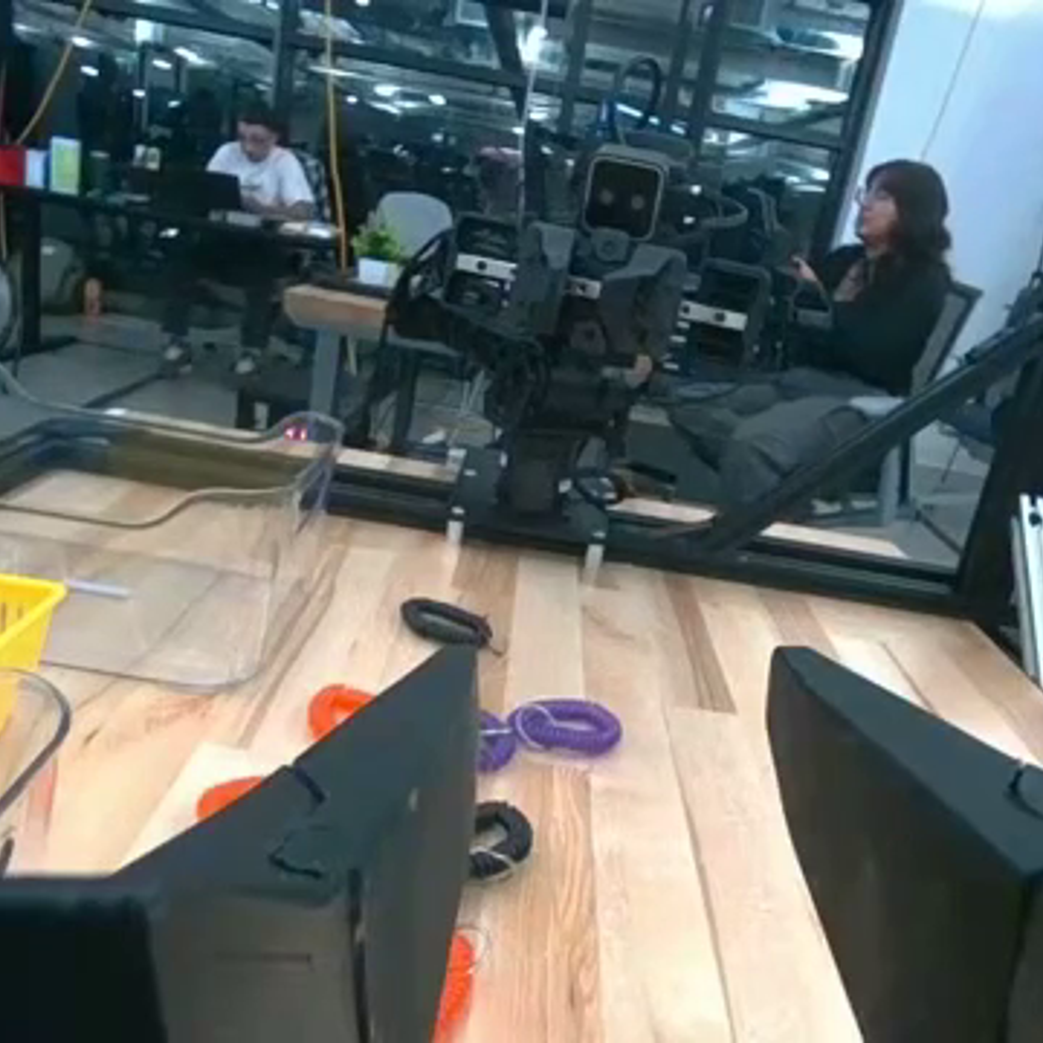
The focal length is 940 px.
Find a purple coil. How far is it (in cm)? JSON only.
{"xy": [569, 725], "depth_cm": 48.5}
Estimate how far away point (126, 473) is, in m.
0.74
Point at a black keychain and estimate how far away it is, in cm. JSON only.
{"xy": [438, 621], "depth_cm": 57.5}
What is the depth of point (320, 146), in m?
3.95
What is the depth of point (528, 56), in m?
3.77
